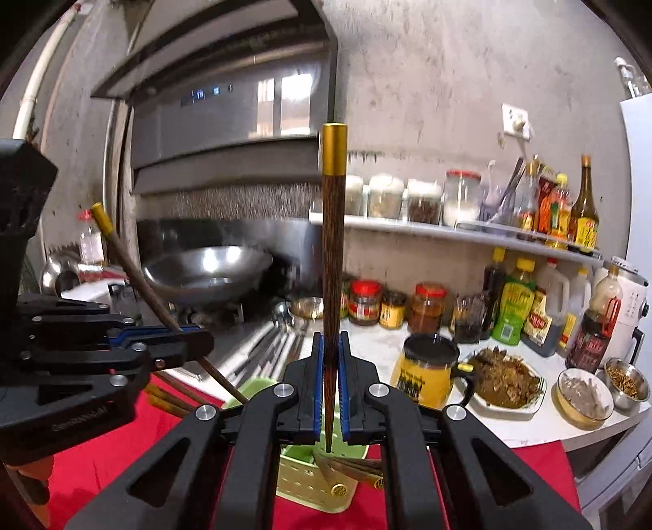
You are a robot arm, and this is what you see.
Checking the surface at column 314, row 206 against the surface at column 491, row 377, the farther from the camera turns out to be the surface at column 314, row 206.
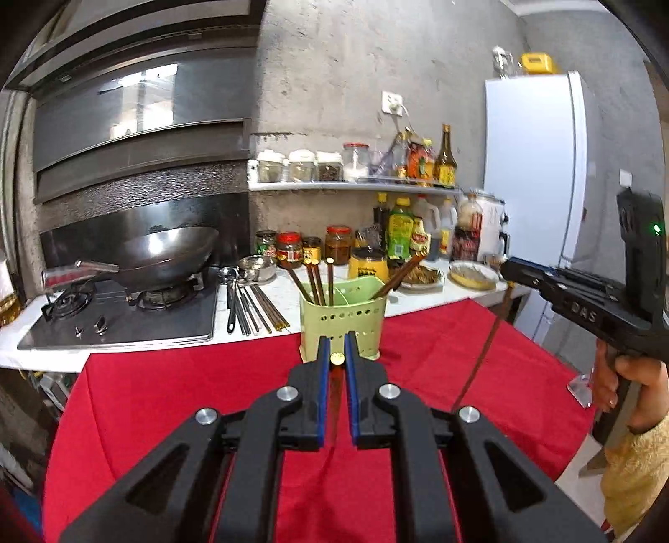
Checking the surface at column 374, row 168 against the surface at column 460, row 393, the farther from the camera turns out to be the surface at column 374, row 168.
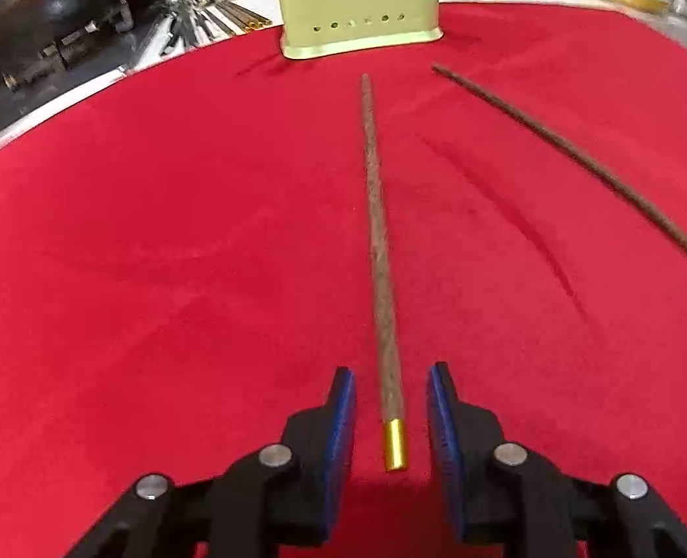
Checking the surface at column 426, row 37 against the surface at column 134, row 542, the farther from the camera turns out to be the surface at column 426, row 37.
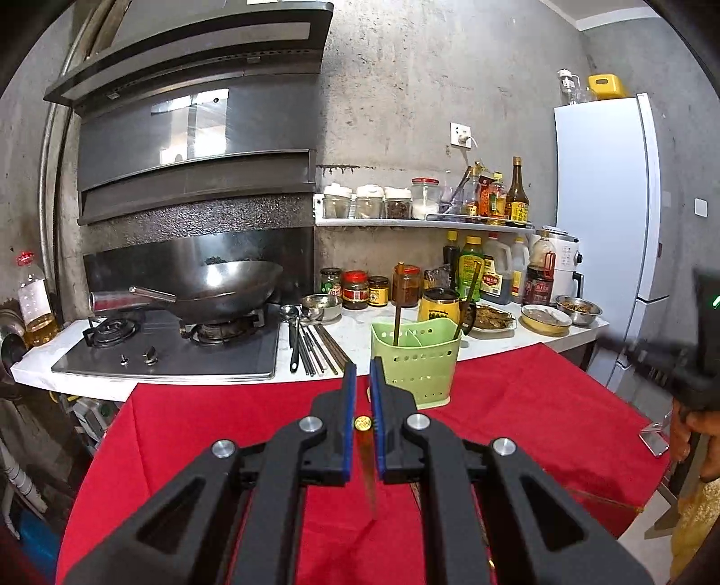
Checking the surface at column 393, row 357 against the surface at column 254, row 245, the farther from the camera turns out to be the surface at column 254, row 245.
